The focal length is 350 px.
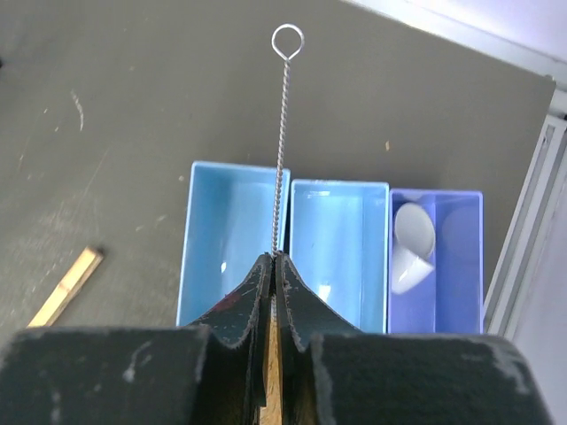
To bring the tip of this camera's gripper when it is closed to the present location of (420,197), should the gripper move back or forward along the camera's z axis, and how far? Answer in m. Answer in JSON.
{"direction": "forward", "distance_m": 0.134}

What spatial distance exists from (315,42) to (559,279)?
0.344 meters

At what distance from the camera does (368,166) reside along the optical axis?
1.110 feet

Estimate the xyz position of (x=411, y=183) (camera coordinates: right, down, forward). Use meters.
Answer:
(0.125, -0.031, 0.339)

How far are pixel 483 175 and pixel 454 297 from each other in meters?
0.129

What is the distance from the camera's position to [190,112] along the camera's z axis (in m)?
0.336

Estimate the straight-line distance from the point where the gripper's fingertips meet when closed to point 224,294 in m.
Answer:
0.190

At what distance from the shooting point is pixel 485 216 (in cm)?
34.0

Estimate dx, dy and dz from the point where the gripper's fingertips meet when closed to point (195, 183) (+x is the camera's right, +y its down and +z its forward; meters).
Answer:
(-0.063, -0.044, 0.116)

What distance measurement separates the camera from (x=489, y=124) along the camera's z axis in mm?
345

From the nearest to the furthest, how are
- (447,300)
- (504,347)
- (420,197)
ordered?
1. (504,347)
2. (420,197)
3. (447,300)

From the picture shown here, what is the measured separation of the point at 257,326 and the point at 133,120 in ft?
1.027

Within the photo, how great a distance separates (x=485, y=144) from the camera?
34.3 centimetres

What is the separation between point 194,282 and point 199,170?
9.2cm

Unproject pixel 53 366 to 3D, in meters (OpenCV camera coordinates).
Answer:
(-0.021, 0.014, 0.031)

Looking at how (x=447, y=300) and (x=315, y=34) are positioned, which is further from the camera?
(x=315, y=34)

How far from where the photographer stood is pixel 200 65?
33.9 centimetres

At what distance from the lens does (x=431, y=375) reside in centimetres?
3.1

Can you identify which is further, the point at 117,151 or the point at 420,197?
the point at 117,151

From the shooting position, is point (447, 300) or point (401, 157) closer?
point (447, 300)

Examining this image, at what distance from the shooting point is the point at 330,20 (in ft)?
1.133

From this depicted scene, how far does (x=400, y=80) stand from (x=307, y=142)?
0.113 metres

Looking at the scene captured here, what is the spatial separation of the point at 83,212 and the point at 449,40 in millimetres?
400

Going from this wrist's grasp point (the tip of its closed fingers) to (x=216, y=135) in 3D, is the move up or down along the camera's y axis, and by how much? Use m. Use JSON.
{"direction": "up", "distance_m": 0.097}

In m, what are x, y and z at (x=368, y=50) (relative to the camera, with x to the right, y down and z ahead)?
(0.085, -0.165, 0.345)

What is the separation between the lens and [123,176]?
1.085 ft

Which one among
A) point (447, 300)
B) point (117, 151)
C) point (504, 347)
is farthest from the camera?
point (117, 151)
